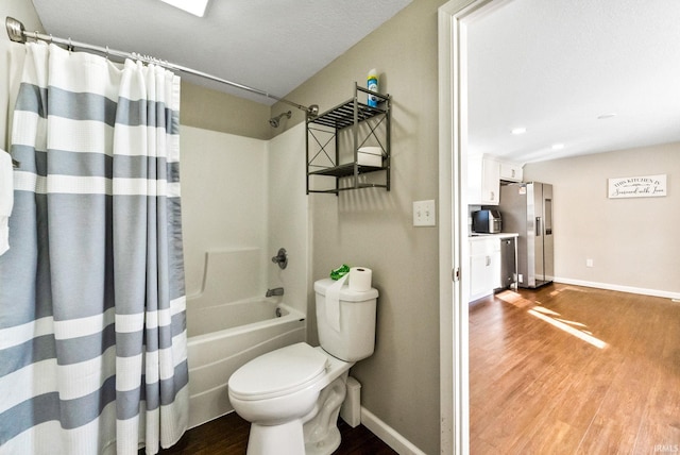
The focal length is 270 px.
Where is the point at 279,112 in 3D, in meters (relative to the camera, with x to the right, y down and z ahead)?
(-0.53, -1.01, 2.40)

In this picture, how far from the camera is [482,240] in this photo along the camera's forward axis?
3.80m

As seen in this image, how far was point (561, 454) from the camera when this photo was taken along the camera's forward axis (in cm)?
134

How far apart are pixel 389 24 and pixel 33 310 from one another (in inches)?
79.5

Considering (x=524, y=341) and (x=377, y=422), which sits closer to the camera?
(x=377, y=422)

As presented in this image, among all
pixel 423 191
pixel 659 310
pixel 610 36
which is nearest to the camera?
pixel 423 191

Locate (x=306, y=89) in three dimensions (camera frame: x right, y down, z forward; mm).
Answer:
(-248, -1019, 2029)

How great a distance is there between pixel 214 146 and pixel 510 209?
4.47 metres

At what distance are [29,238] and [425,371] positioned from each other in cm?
170

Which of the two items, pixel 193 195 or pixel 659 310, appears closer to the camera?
pixel 193 195

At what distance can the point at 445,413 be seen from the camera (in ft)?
3.70

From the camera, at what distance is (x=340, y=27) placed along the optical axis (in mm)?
1478

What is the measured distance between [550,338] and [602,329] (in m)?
0.73

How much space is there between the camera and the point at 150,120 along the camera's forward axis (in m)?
1.27

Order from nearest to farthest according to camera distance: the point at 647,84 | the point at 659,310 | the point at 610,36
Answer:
the point at 610,36 → the point at 647,84 → the point at 659,310

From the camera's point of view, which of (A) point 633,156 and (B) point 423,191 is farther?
(A) point 633,156

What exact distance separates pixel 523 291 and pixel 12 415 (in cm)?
521

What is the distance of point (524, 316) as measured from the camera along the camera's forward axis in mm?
3199

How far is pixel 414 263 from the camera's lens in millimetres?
1294

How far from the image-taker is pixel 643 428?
1483 mm

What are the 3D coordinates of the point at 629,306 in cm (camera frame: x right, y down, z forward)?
(370, 101, 350)

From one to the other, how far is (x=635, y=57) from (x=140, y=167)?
301 centimetres

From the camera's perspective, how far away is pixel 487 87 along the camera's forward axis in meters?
2.23
